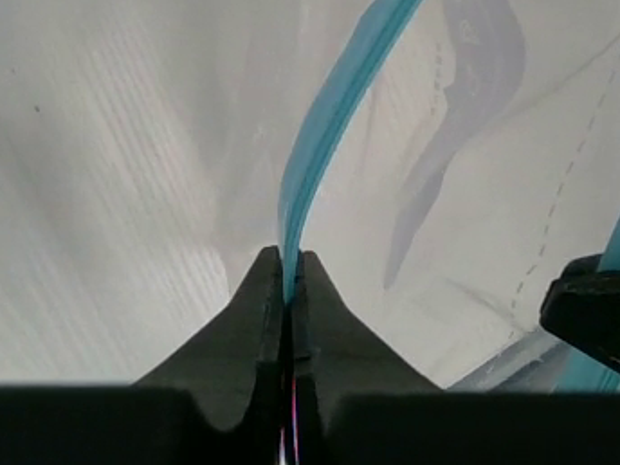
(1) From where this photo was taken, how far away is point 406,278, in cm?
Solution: about 35.0 cm
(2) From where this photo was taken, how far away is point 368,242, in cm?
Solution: about 33.6 cm
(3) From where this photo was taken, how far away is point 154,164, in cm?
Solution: about 28.6 cm
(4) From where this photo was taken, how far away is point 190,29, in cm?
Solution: about 27.9 cm
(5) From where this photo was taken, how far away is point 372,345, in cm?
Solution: about 9.5 cm
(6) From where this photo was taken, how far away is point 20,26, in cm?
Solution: about 25.3 cm
